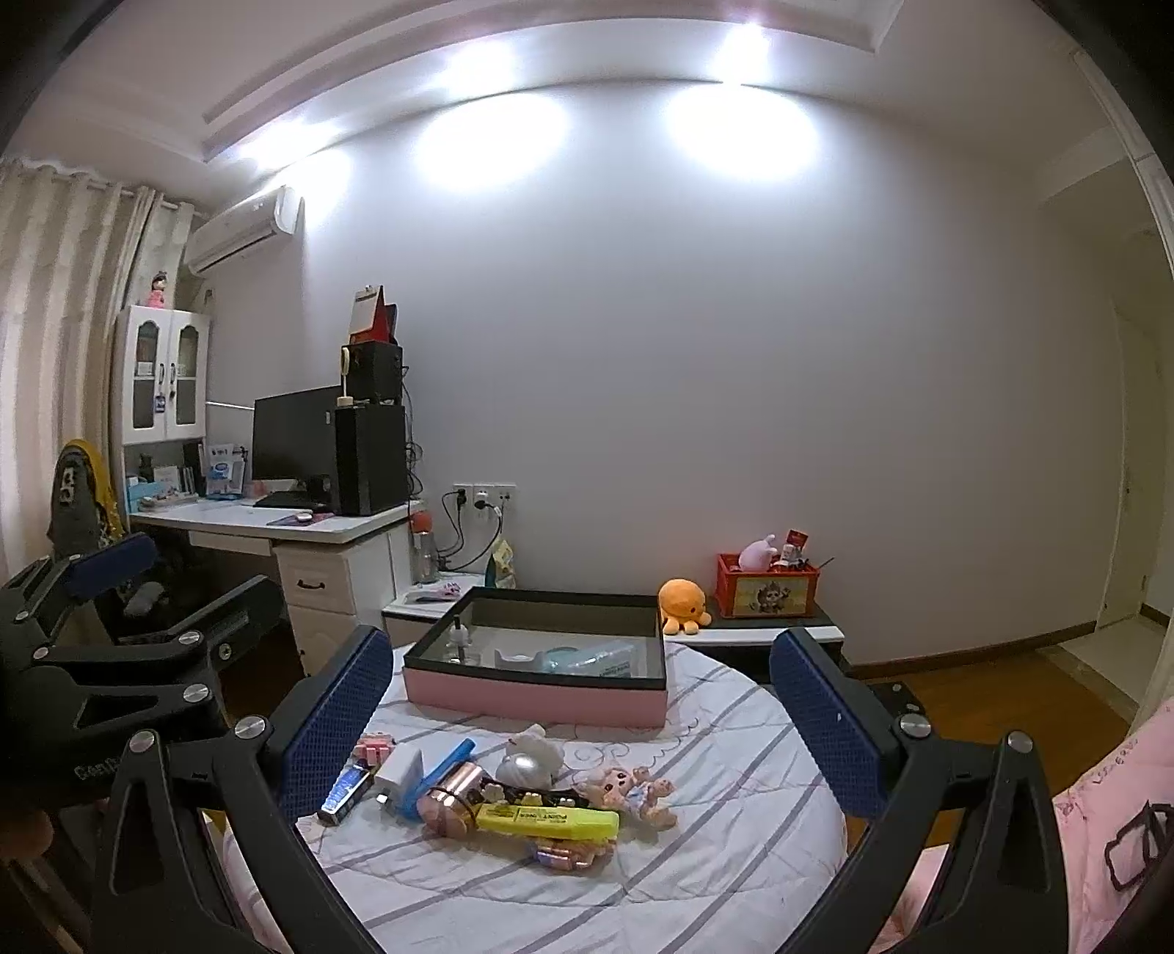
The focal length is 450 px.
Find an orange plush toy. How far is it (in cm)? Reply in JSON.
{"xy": [682, 601], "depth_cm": 128.3}
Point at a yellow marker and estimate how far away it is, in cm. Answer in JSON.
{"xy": [507, 820], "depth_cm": 25.6}
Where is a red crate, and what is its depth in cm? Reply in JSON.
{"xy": [780, 591], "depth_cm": 131.5}
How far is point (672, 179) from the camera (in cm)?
134.3
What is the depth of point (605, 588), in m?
1.614
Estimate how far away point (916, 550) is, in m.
1.422
